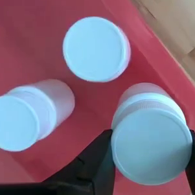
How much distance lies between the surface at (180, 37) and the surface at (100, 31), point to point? approx. 9.3 cm
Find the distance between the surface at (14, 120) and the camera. approx. 13.5 cm
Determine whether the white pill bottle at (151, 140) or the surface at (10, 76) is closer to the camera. the white pill bottle at (151, 140)
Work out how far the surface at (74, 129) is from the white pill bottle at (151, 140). approx. 13.1 cm
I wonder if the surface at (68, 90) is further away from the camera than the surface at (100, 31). yes
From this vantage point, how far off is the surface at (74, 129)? approx. 20.8 cm
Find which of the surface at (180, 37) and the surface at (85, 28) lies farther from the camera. the surface at (180, 37)
